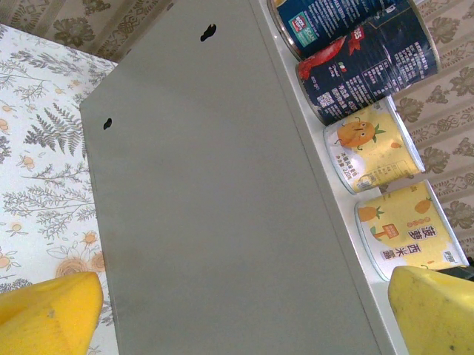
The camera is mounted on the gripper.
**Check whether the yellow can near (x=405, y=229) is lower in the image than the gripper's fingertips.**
no

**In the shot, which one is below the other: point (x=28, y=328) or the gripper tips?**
point (x=28, y=328)

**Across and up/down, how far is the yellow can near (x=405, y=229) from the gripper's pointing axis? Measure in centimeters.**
13.3 right and 6.8 down

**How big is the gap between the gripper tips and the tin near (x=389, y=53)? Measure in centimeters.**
23.4

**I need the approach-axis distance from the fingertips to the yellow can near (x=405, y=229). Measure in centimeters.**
12.2

